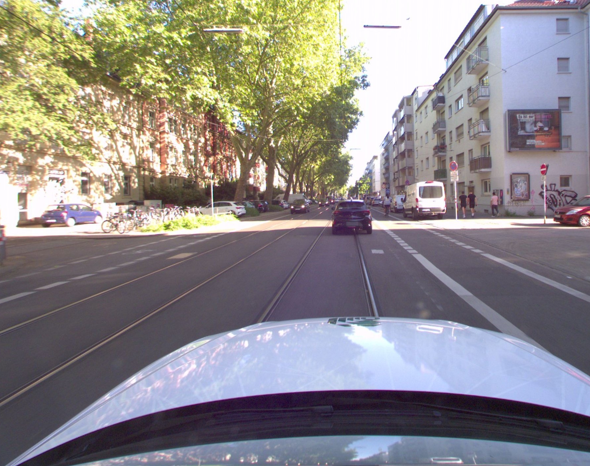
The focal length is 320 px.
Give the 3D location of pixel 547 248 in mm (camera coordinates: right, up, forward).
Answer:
(7362, -489, 8308)

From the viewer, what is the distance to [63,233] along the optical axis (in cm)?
1933

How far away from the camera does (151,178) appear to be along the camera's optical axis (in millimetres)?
37841

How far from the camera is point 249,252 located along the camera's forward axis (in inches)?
385

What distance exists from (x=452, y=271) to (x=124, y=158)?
112ft

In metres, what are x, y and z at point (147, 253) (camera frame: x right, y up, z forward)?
(-4.42, -0.55, 10.99)

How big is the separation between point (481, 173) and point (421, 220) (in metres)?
7.93

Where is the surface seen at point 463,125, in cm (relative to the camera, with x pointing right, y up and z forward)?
(1586, 993, 2699)

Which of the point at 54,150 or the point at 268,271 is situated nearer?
the point at 268,271

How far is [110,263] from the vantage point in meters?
9.43

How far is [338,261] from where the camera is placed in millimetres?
7802

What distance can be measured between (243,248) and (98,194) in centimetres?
2487

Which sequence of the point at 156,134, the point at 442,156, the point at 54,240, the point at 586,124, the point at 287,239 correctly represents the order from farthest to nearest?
the point at 156,134 → the point at 442,156 → the point at 586,124 → the point at 54,240 → the point at 287,239

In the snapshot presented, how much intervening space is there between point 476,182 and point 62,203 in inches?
1287

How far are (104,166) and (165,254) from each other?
24.6m

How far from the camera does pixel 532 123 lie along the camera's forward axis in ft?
60.9

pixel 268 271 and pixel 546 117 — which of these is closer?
pixel 268 271

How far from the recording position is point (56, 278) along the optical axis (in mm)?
8066

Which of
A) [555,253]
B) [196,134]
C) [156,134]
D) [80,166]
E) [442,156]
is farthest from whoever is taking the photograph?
[196,134]

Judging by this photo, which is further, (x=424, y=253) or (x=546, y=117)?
(x=546, y=117)

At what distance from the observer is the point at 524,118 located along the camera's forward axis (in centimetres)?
1857

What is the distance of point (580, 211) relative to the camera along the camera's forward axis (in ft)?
43.1

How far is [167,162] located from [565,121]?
127ft
